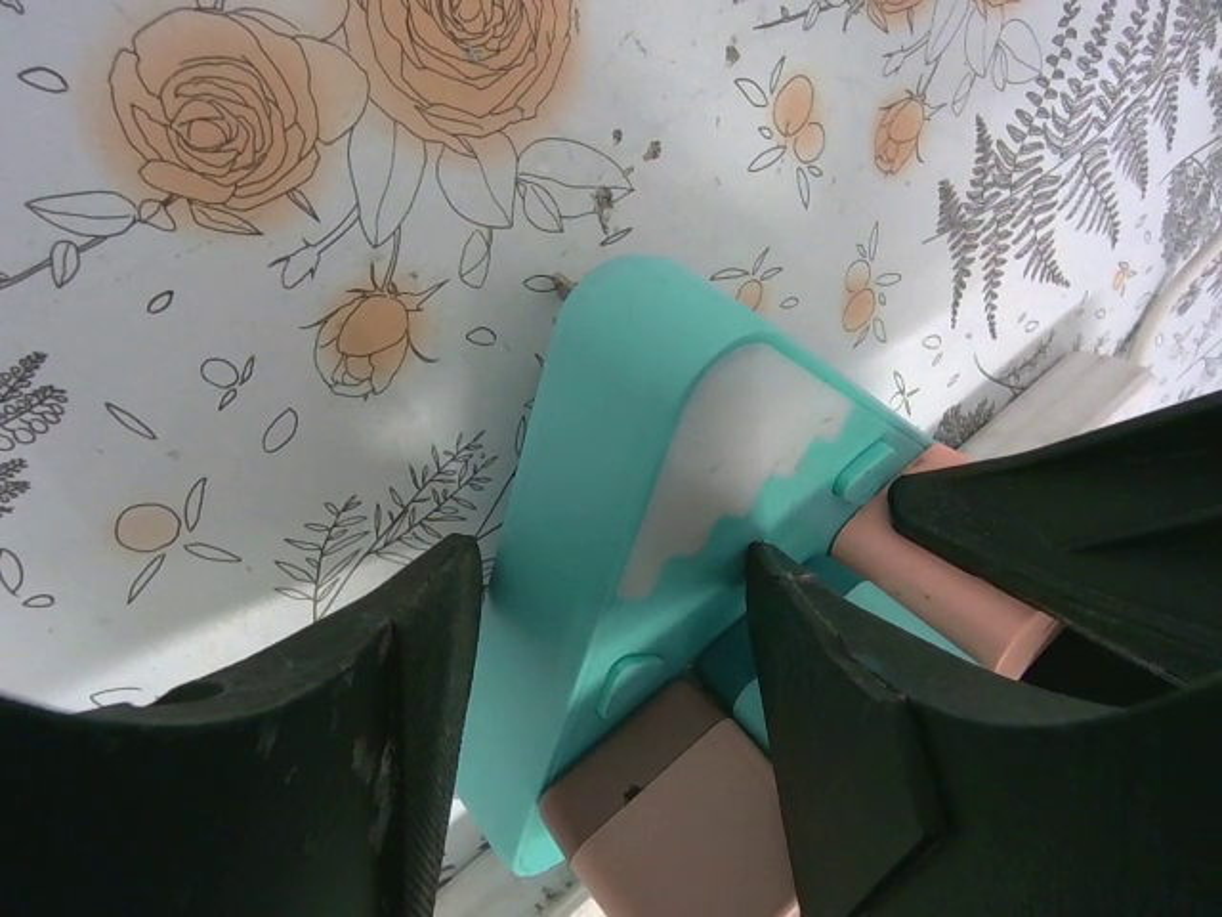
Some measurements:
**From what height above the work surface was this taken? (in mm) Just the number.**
127

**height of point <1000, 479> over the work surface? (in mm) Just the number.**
60

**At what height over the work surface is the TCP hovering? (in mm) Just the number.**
25

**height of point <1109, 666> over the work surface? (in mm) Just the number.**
88

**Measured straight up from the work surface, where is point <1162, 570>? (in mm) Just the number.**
93

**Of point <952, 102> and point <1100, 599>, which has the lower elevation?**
point <952, 102>

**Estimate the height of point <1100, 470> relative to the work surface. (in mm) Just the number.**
74

